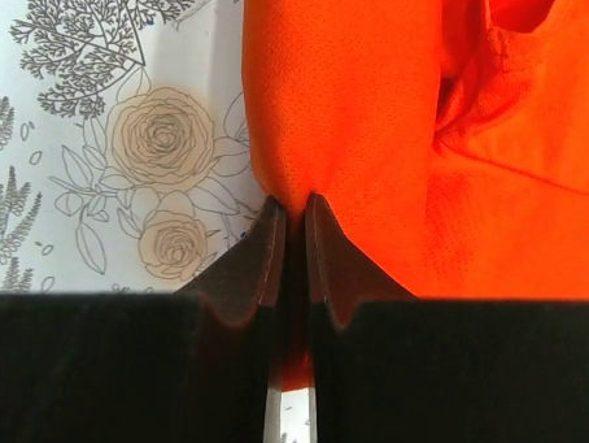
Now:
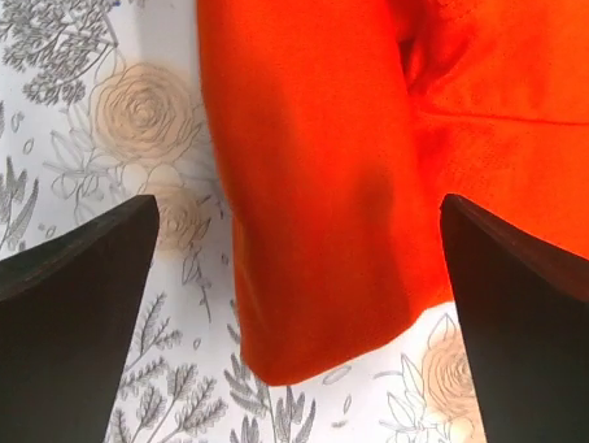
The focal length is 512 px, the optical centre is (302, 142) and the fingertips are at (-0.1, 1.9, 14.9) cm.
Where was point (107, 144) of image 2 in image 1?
[120, 165]
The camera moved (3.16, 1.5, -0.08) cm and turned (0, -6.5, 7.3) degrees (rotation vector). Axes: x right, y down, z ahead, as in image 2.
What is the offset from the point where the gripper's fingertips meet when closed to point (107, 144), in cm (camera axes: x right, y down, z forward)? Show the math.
Same point in image 1: (120, 165)
Lens distortion: small
With the camera's turn undone = (120, 165) rotated by (0, 6.5, -7.3) degrees = (187, 183)
Parallax in x = 187 - 107 = 80 px
Pixels from centre = 187 - 302 = -115 px
Depth = (focal length × move right - pixels from centre × move ahead) / parallax = (512 × 3.16 - (-115) × (-0.08)) / 80 = (1617.92 - 9.2) / 80 = 1608.72 / 80 = 20.1 cm
Right of the camera = (x - centre x) × depth / focal length = (107 - 302) × 20.1 / 512 = -7.7 cm
Down from the camera = (y - centre y) × depth / focal length = (144 - 142) × 20.1 / 512 = 0.1 cm
Offset = (right, down, depth) - fingertips = (-7.7, 0.1, 20.1) - (-0.1, 1.9, 14.9) = (-7.6, -1.8, 5.2) cm
Would the fingertips close on that exact spot? no
